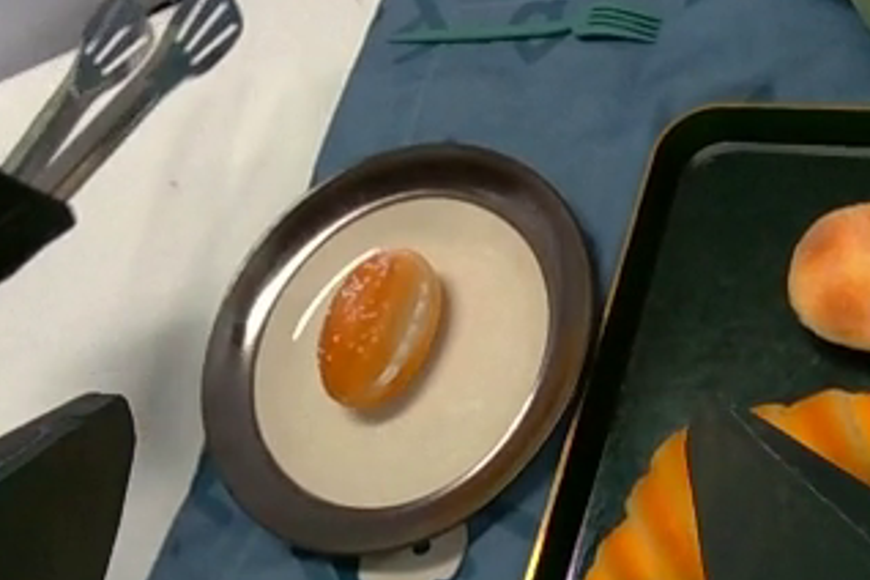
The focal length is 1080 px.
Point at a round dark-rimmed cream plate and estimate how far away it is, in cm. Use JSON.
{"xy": [351, 485], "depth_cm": 53.2}
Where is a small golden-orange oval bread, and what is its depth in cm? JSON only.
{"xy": [381, 321], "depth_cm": 52.7}
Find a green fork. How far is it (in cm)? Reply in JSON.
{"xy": [600, 20], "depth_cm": 60.1}
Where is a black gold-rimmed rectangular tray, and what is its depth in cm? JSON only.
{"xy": [740, 176], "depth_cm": 52.3}
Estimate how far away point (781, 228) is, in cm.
50.1
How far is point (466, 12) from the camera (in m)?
0.658
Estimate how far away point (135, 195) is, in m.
0.729
